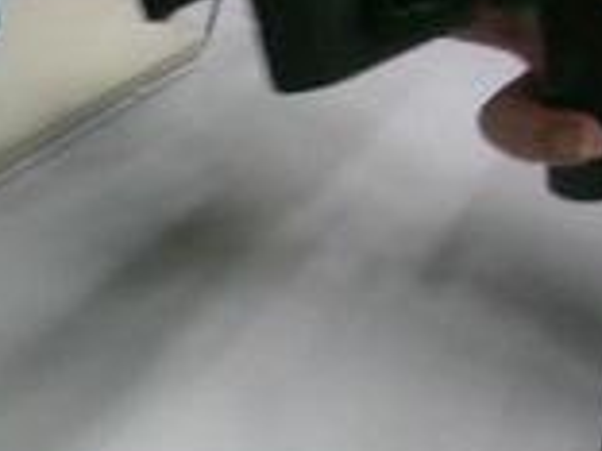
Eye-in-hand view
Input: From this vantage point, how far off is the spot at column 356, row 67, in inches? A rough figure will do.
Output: 6 in
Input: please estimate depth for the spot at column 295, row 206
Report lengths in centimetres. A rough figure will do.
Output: 34 cm
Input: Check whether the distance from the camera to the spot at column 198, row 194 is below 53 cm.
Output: yes
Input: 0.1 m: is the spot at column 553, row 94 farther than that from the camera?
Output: yes
